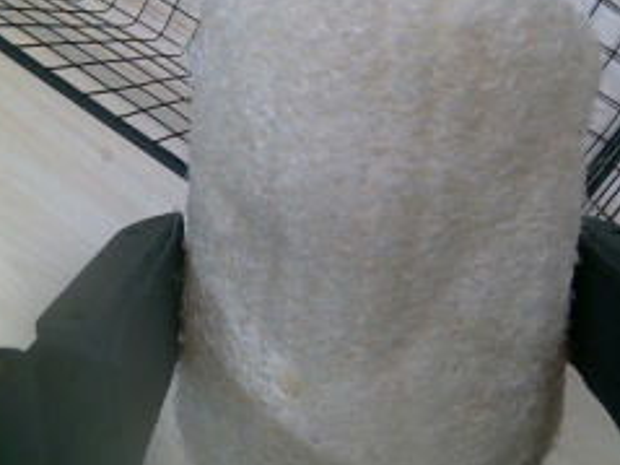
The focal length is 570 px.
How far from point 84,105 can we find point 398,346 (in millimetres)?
130

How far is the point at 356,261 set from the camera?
0.222ft

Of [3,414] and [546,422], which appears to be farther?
[546,422]

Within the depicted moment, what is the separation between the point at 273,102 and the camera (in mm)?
66

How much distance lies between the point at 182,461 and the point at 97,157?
0.154m

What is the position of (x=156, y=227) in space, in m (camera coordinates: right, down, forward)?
(-0.025, -0.001, 0.092)

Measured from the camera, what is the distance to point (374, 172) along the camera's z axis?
6.4cm

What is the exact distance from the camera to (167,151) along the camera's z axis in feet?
0.525

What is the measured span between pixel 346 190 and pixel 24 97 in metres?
0.253

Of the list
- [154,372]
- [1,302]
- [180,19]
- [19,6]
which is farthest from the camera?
[1,302]

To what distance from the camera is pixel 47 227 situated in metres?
0.279

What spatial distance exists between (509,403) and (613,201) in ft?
0.502

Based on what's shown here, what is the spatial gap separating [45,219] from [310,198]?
9.80 inches

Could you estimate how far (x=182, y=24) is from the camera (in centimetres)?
23.5

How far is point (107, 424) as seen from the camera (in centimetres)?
6.9

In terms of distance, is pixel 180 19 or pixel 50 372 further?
pixel 180 19

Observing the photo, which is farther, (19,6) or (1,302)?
(1,302)

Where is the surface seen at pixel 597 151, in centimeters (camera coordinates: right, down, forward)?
(10.3, -2.9, 20.0)

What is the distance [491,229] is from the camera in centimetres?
6.9

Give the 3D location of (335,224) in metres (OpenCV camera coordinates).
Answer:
(0.003, -0.001, 0.067)

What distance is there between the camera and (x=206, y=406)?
0.273ft

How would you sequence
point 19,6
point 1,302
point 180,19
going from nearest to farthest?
point 180,19 → point 19,6 → point 1,302
